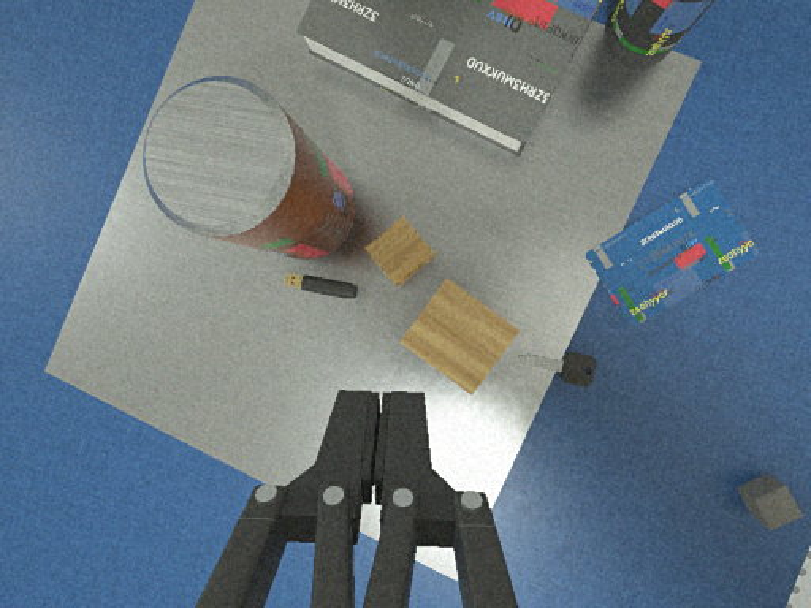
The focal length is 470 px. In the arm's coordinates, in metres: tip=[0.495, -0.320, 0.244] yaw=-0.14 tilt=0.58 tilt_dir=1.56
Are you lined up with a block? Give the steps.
Block: at (460, 336)
Spot straight below the gripper: (422, 346)
Gap right in the picture ≈ 0.023 m
Gap up in the picture ≈ 0.012 m
Picture right, in the arm's axes = (cos(yaw), sin(yaw)) = (cos(-0.14), sin(-0.14)) = (0.990, -0.140)
Picture up, in the arm's axes = (-sin(yaw), cos(yaw)) = (0.140, 0.990)
Move = gap right × picture right + gap up × picture up = 0.023 × (0.990, -0.140) + 0.012 × (0.140, 0.990) = (0.024, 0.009) m
Target = tip + move = (0.495, -0.320) + (0.024, 0.009) = (0.519, -0.311) m
Distance to move = √(0.024² + 0.009²) = 0.026 m
Lined up (within 0.02 m)? 0.026 ≥ 0.02, so no
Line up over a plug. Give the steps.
Plug: at (322, 285)
Spot straight below the gripper: (422, 346)
Gap right in the picture ≈ -0.063 m
Gap up in the picture ≈ 0.038 m
Picture right, in the arm's axes = (cos(yaw), sin(yaw)) = (cos(-0.14), sin(-0.14)) = (0.990, -0.140)
Picture up, in the arm's axes = (-sin(yaw), cos(yaw)) = (0.140, 0.990)
Move = gap right × picture right + gap up × picture up = -0.063 × (0.990, -0.140) + 0.038 × (0.140, 0.990) = (-0.057, 0.046) m
Target = tip + move = (0.495, -0.320) + (-0.057, 0.046) = (0.438, -0.274) m
Distance to move = √((-0.057)² + 0.046²) = 0.073 m
Lined up before moving (within 0.02 m)? 0.073 ≥ 0.02, so no
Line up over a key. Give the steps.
Key: at (566, 366)
Spot straight below the gripper: (422, 346)
Gap right in the picture ≈ 0.089 m
Gap up in the picture ≈ -0.009 m
Picture right, in the arm's axes = (cos(yaw), sin(yaw)) = (cos(-0.14), sin(-0.14)) = (0.990, -0.140)
Picture up, in the arm's axes = (-sin(yaw), cos(yaw)) = (0.140, 0.990)
Move = gap right × picture right + gap up × picture up = 0.089 × (0.990, -0.140) + (-0.009) × (0.140, 0.990) = (0.087, -0.021) m
Target = tip + move = (0.495, -0.320) + (0.087, -0.021) = (0.582, -0.341) m
Distance to move = √(0.087² + (-0.021)²) = 0.089 m
Lined up before moving (within 0.02 m)? 0.089 ≥ 0.02, so no
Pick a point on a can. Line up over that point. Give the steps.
Can: at (244, 171)
Spot straight below the gripper: (422, 346)
Gap right in the picture ≈ -0.065 m
Gap up in the picture ≈ 0.081 m
Picture right, in the arm's axes = (cos(yaw), sin(yaw)) = (cos(-0.14), sin(-0.14)) = (0.990, -0.140)
Picture up, in the arm's axes = (-sin(yaw), cos(yaw)) = (0.140, 0.990)
Move = gap right × picture right + gap up × picture up = -0.065 × (0.990, -0.140) + 0.081 × (0.140, 0.990) = (-0.053, 0.089) m
Target = tip + move = (0.495, -0.320) + (-0.053, 0.089) = (0.442, -0.231) m
Distance to move = √((-0.053)² + 0.089²) = 0.104 m
Lined up before moving (within 0.02 m)? 0.104 ≥ 0.02, so no
